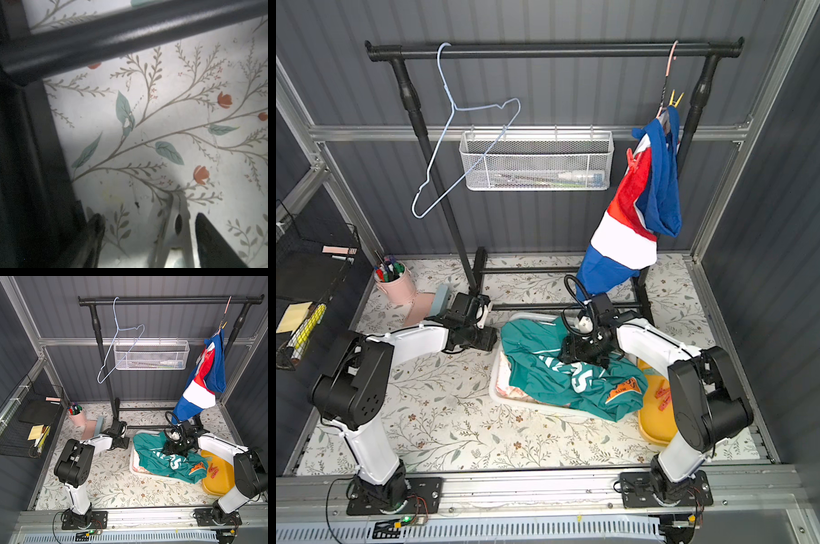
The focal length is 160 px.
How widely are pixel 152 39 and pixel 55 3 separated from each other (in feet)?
0.27

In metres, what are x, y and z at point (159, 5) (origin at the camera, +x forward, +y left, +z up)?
(0.080, -0.013, 0.063)

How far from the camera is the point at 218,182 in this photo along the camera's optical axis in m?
0.11

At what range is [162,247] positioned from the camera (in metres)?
0.10

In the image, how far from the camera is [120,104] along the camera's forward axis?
111 mm

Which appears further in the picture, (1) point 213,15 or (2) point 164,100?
(2) point 164,100

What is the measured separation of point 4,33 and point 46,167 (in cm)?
7.0

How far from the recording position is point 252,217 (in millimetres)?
105

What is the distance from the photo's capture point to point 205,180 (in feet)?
0.35

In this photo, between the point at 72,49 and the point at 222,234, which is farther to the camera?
the point at 222,234

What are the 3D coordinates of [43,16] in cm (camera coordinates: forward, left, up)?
(11.5, 6.2, 7.7)

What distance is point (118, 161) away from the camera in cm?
10.9

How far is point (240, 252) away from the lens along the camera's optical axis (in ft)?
0.34

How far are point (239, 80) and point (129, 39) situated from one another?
87 mm

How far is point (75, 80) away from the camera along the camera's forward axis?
0.368ft

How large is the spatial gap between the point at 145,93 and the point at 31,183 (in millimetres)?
82

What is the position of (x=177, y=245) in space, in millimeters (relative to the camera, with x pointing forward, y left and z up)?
(94, -26, -63)

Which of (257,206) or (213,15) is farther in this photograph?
(257,206)

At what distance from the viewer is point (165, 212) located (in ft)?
0.35

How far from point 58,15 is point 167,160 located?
12.2 centimetres

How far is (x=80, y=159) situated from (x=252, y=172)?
0.398 feet
